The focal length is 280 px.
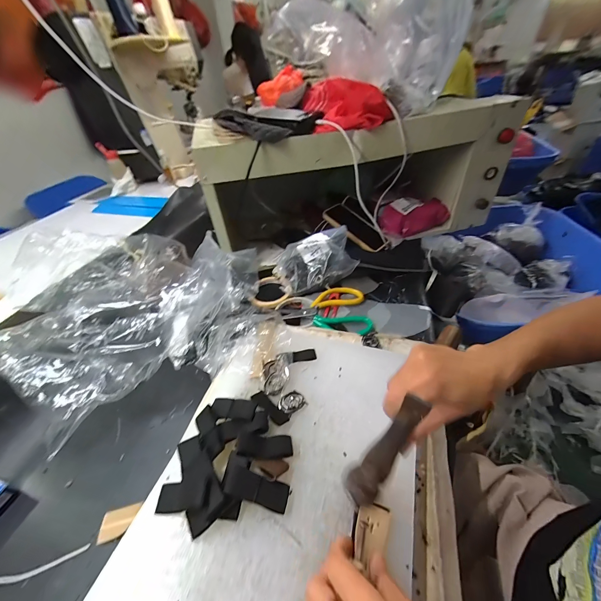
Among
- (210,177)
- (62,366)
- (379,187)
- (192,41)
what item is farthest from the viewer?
(192,41)

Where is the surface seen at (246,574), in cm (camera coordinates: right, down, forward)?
(-4.6, 23.6, 24.2)

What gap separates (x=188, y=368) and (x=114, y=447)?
14.0cm

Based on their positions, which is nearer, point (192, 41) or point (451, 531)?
point (451, 531)

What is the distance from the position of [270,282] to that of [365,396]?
1.153 ft

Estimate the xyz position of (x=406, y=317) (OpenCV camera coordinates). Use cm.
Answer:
(19.2, 3.2, 51.1)

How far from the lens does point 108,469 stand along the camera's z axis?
1.190ft

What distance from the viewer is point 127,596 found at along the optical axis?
0.243m

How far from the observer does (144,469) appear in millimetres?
360

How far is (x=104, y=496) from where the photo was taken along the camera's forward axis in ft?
1.112

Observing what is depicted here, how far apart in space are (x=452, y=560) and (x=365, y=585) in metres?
0.126

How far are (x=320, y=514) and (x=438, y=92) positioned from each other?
2.333 ft

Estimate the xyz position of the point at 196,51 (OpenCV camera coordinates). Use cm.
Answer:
(-43.6, -104.8, 118.6)

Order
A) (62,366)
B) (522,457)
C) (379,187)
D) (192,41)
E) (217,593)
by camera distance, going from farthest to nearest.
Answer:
(192,41)
(522,457)
(379,187)
(62,366)
(217,593)

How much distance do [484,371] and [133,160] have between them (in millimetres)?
1163

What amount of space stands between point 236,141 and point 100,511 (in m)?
0.558

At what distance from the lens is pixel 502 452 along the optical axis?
95.4 centimetres

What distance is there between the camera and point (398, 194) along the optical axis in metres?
0.765

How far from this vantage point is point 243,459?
0.965 ft

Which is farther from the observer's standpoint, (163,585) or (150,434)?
(150,434)

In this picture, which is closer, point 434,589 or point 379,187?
point 434,589

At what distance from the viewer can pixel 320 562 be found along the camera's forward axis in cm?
24.4

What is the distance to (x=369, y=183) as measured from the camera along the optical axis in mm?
733
